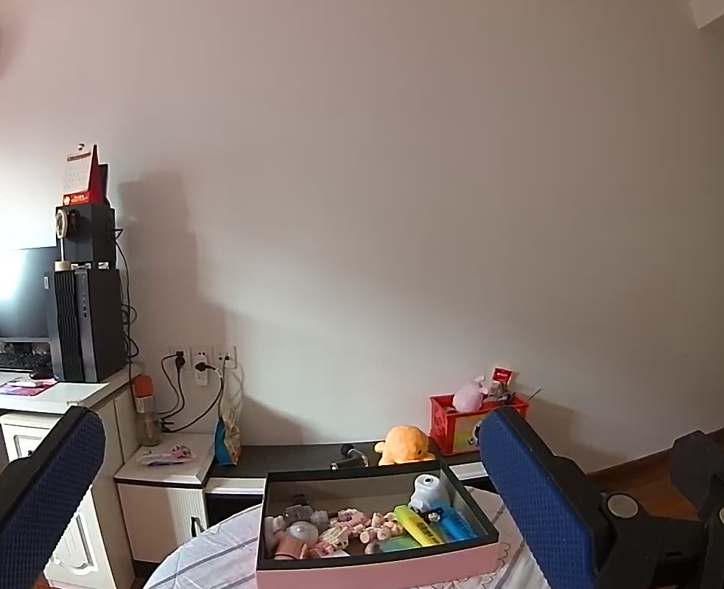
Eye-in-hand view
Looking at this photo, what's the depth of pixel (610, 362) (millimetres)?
1839 mm.
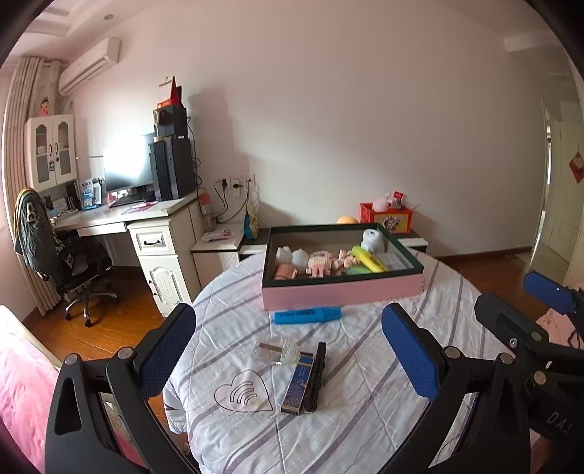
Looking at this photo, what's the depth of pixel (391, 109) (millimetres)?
1266 mm.
